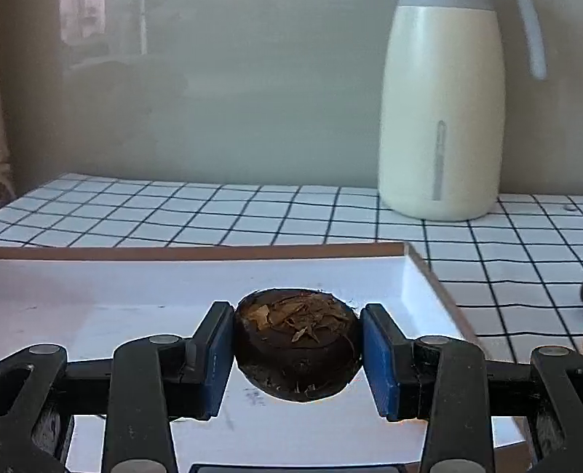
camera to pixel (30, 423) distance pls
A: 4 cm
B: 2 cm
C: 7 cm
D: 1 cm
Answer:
C: 7 cm
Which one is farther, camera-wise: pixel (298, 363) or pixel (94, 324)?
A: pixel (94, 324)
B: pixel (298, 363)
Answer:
A: pixel (94, 324)
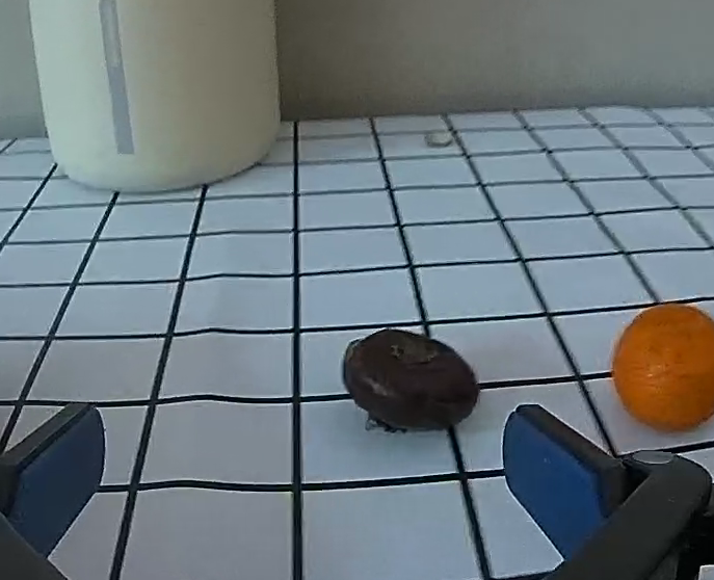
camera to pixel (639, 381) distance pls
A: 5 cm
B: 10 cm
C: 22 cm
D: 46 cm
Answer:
C: 22 cm
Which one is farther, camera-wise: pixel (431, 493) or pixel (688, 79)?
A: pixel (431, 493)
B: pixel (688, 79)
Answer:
B: pixel (688, 79)
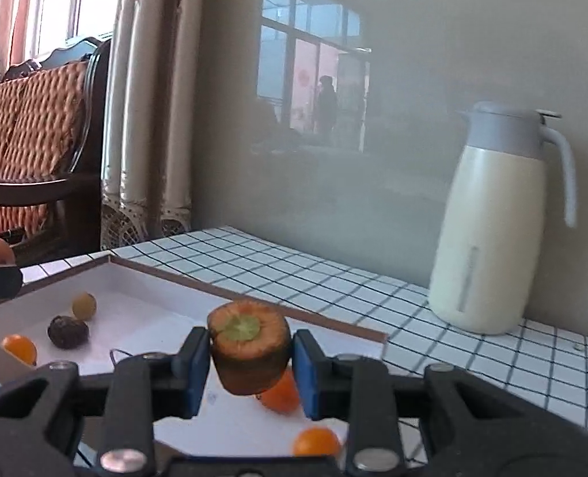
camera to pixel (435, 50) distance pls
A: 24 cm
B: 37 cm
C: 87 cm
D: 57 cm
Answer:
D: 57 cm
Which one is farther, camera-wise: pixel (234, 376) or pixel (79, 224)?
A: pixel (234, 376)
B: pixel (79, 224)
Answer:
B: pixel (79, 224)
